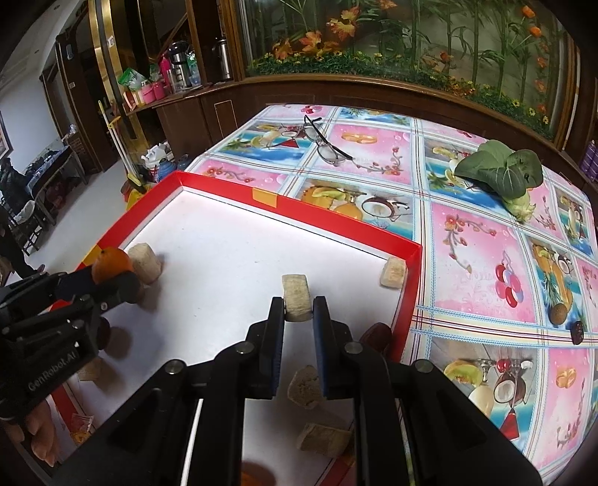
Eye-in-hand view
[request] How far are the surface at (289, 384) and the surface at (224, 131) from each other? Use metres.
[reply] About 1.299 metres
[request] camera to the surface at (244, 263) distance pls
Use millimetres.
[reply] About 166 millimetres
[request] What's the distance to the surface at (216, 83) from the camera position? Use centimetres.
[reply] About 100.9 centimetres
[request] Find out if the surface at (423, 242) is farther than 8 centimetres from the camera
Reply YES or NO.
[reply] YES
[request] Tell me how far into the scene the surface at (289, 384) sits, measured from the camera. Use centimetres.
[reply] About 11.3 centimetres
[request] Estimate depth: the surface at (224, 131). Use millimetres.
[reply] About 1122 millimetres
